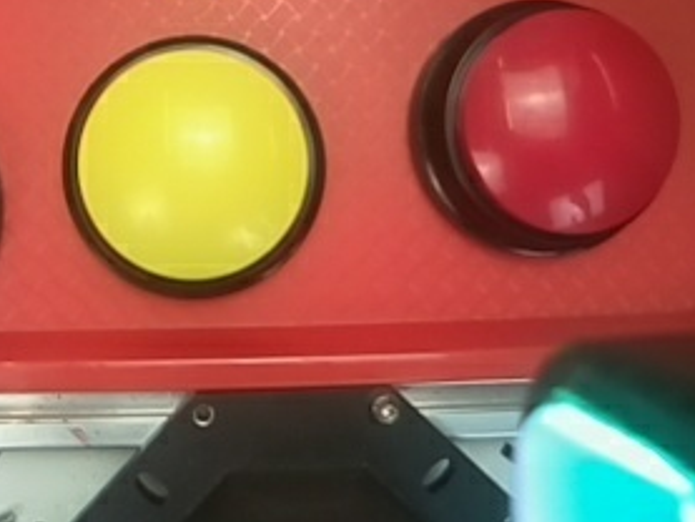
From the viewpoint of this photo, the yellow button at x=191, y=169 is 9.9 inches away.
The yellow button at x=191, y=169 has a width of 3.0 inches.
